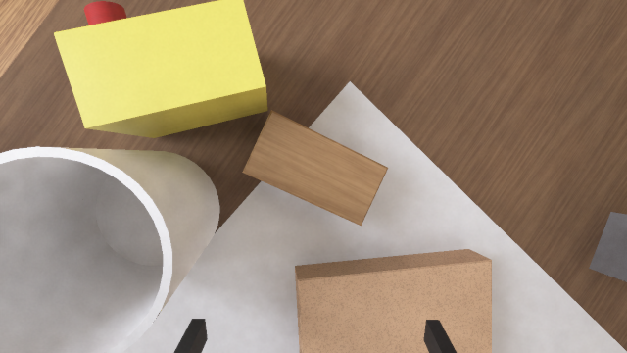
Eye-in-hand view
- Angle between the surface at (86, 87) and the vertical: 90 degrees
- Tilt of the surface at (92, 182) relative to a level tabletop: 90 degrees
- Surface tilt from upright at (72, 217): 0 degrees
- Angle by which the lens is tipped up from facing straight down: 9 degrees
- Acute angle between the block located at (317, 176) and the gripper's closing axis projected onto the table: 25 degrees
